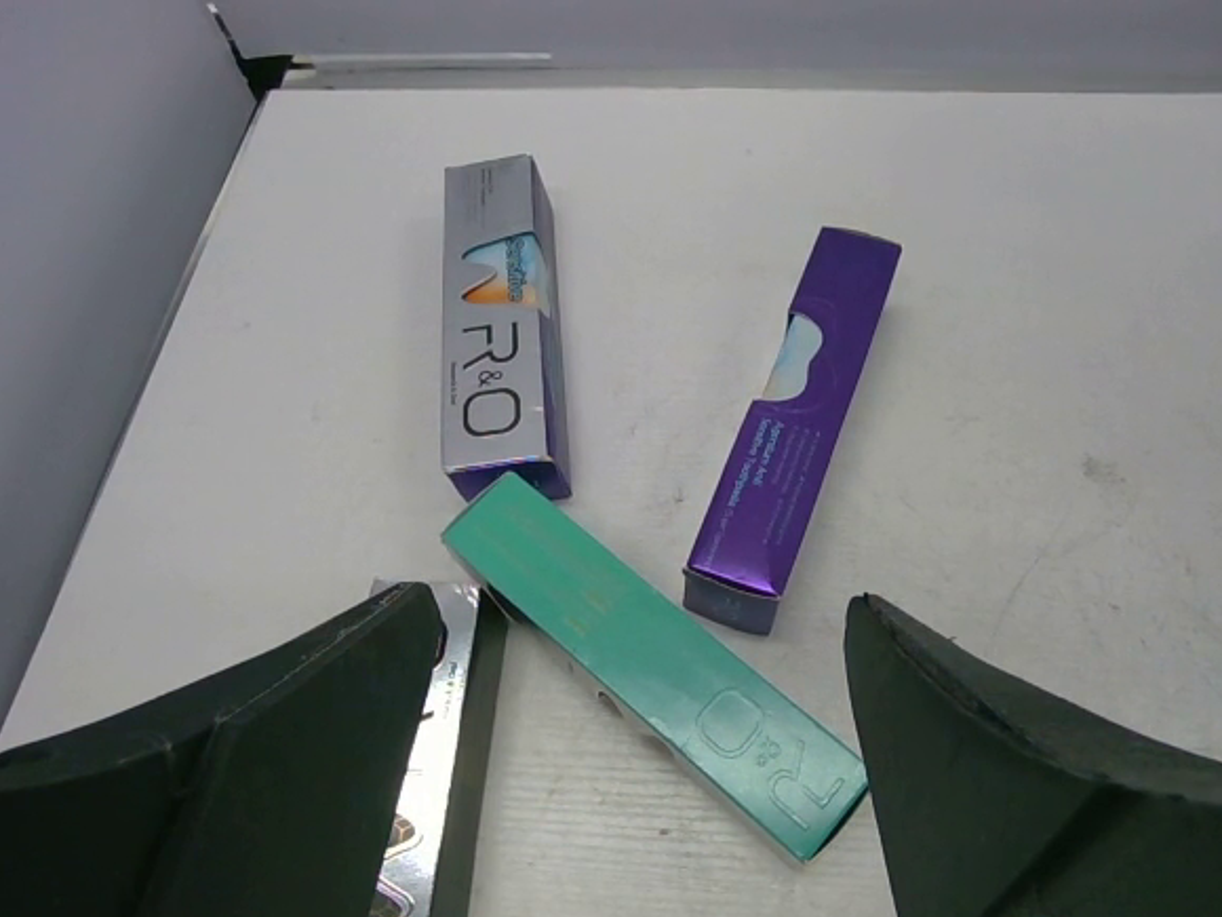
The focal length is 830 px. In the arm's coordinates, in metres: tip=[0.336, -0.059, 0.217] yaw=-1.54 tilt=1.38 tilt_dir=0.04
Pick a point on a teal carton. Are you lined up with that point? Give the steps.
Teal carton: pixel (742, 736)
Spot straight below the gripper: (683, 801)
Gap right in the picture ≈ 0.023 m
Gap up in the picture ≈ 0.014 m
Picture right, in the arm's axes = (cos(yaw), sin(yaw)) = (cos(-1.54), sin(-1.54)) = (0.031, -1.000)
Picture up, in the arm's axes = (-sin(yaw), cos(yaw)) = (1.000, 0.031)
Move = gap right × picture right + gap up × picture up = 0.023 × (0.031, -1.000) + 0.014 × (1.000, 0.031) = (0.015, -0.023) m
Goal = tip + move = (0.336, -0.059) + (0.015, -0.023) = (0.351, -0.082) m
Distance to move = √(0.015² + (-0.023)²) = 0.027 m
Lined up (within 0.02 m)? 0.027 ≥ 0.02, so no
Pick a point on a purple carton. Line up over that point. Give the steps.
Purple carton: pixel (761, 506)
Spot straight below the gripper: (683, 801)
Gap right in the picture ≈ 0.033 m
Gap up in the picture ≈ 0.104 m
Picture right, in the arm's axes = (cos(yaw), sin(yaw)) = (cos(-1.54), sin(-1.54)) = (0.031, -1.000)
Picture up, in the arm's axes = (-sin(yaw), cos(yaw)) = (1.000, 0.031)
Move = gap right × picture right + gap up × picture up = 0.033 × (0.031, -1.000) + 0.104 × (1.000, 0.031) = (0.105, -0.030) m
Goal = tip + move = (0.336, -0.059) + (0.105, -0.030) = (0.441, -0.089) m
Distance to move = √(0.105² + (-0.030)²) = 0.109 m
Already lined up (within 0.02 m)? 0.109 ≥ 0.02, so no
